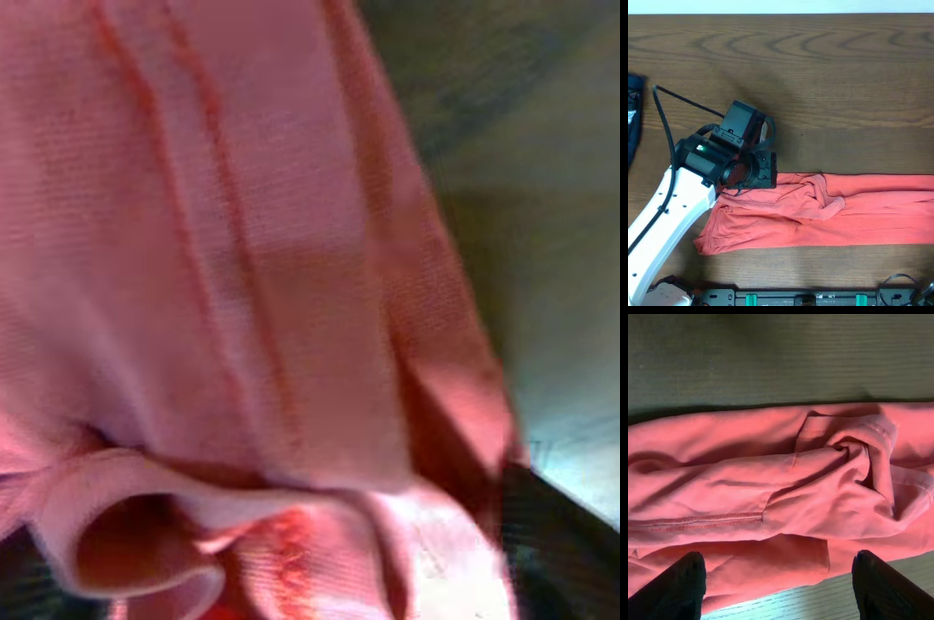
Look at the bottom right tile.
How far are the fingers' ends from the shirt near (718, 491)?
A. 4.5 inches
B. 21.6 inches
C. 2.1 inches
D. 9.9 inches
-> A
